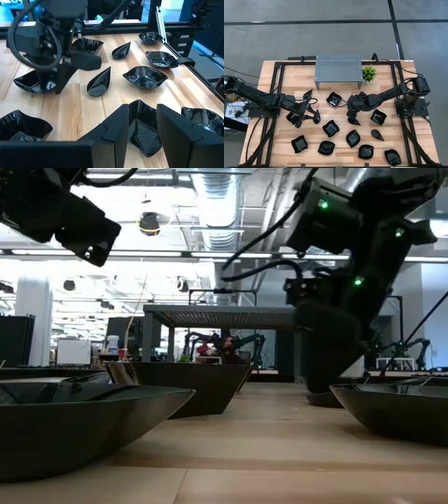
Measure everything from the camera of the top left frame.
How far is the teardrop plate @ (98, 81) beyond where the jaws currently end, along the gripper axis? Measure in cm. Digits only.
24.1
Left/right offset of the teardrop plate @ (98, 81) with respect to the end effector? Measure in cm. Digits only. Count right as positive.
-8.4
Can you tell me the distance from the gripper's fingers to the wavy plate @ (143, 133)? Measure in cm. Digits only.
17.6
